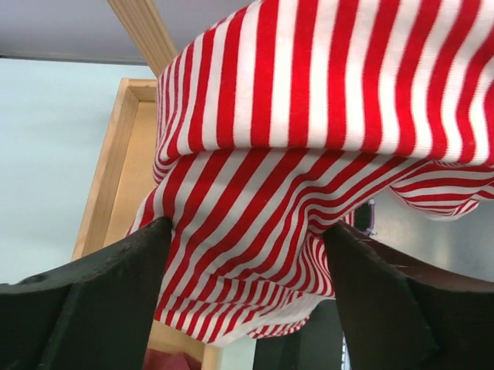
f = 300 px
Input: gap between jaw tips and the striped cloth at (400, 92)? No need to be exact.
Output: ~9 cm.
